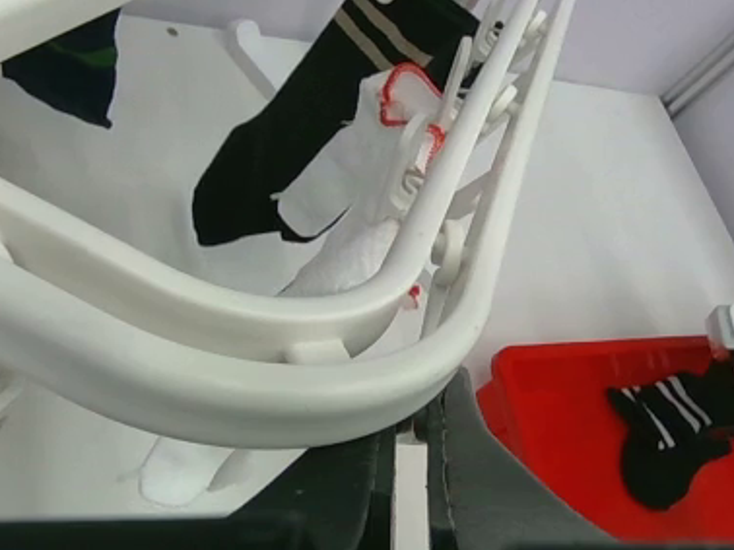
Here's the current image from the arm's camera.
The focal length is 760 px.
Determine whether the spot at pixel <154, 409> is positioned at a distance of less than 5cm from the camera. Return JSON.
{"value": false}

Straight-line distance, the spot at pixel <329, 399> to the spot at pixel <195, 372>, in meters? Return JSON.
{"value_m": 0.018}

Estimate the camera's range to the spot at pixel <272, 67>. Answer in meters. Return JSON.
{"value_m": 0.753}

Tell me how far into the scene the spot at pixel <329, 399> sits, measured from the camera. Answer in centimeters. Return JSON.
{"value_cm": 10.4}

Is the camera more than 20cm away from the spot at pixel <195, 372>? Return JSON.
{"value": false}

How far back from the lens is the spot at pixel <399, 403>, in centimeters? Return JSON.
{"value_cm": 11.3}

